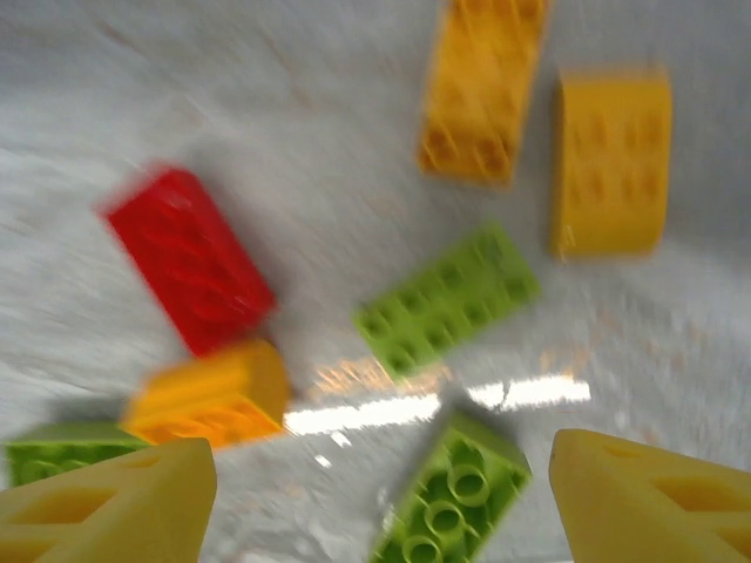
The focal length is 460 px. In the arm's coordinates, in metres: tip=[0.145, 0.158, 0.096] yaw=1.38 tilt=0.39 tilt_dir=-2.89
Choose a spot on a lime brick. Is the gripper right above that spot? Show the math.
Lime brick: at (446, 299)
Where the gripper would land: (415, 361)
Gap right in the image ≈ 0.011 m
Gap up in the image ≈ 0.022 m
Image right, in the arm's axes = (cos(yaw), sin(yaw)) = (cos(1.38), sin(1.38)) = (0.190, 0.982)
Image up, in the arm's axes = (-sin(yaw), cos(yaw)) = (-0.982, 0.190)
Move = gap right × image right + gap up × image up = 0.011 × (0.190, 0.982) + 0.022 × (-0.982, 0.190) = (-0.020, 0.015) m
Target = tip + move = (0.145, 0.158) + (-0.020, 0.015) = (0.125, 0.173) m
Length of the move = √((-0.020)² + 0.015²) = 0.025 m
Lined up (within 0.02 m)? 0.025 ≥ 0.02, so no
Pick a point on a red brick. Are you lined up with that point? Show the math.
Red brick: at (188, 258)
Where the gripper would land: (415, 361)
Gap right in the image ≈ -0.079 m
Gap up in the image ≈ 0.038 m
Image right, in the arm's axes = (cos(yaw), sin(yaw)) = (cos(1.38), sin(1.38)) = (0.190, 0.982)
Image up, in the arm's axes = (-sin(yaw), cos(yaw)) = (-0.982, 0.190)
Move = gap right × image right + gap up × image up = -0.079 × (0.190, 0.982) + 0.038 × (-0.982, 0.190) = (-0.052, -0.070) m
Target = tip + move = (0.145, 0.158) + (-0.052, -0.070) = (0.093, 0.088) m
Length of the move = √((-0.052)² + (-0.070)²) = 0.087 m
Lined up (within 0.02 m)? 0.087 ≥ 0.02, so no
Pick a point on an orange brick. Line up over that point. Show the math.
Orange brick: at (211, 399)
Where the gripper would land: (415, 361)
Gap right in the image ≈ -0.067 m
Gap up in the image ≈ -0.009 m
Image right, in the arm's axes = (cos(yaw), sin(yaw)) = (cos(1.38), sin(1.38)) = (0.190, 0.982)
Image up, in the arm's axes = (-sin(yaw), cos(yaw)) = (-0.982, 0.190)
Move = gap right × image right + gap up × image up = -0.067 × (0.190, 0.982) + (-0.009) × (-0.982, 0.190) = (-0.004, -0.068) m
Target = tip + move = (0.145, 0.158) + (-0.004, -0.068) = (0.141, 0.090) m
Length of the move = √((-0.004)² + (-0.068)²) = 0.068 m
Lined up before moving (within 0.02 m)? 0.068 ≥ 0.02, so no
